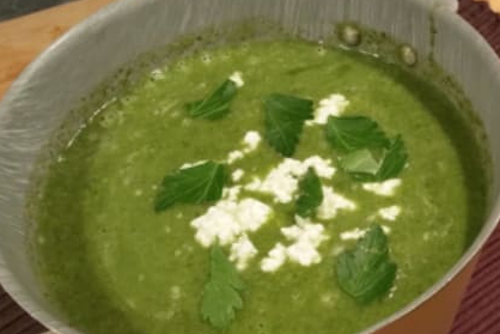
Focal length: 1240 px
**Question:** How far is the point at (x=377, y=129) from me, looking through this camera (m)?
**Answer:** 0.521 m

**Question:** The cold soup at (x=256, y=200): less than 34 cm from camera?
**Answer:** no

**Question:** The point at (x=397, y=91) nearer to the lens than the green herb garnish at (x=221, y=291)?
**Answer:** no

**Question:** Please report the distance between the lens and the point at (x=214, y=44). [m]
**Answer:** 0.563 m

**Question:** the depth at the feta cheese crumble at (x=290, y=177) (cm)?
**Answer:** 51.3 cm

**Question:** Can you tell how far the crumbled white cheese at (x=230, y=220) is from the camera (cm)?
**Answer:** 49.8 cm

